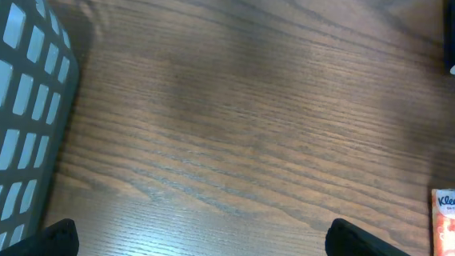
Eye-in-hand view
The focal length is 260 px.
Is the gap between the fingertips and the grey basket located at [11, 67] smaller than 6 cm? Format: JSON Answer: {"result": false}
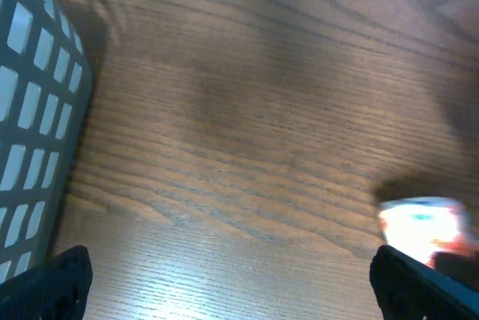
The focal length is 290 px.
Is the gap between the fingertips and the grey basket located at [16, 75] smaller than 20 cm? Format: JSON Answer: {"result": true}
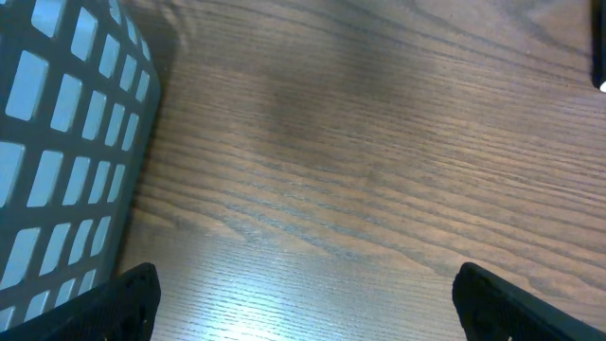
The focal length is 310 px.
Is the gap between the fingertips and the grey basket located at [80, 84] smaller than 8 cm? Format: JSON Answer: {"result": false}
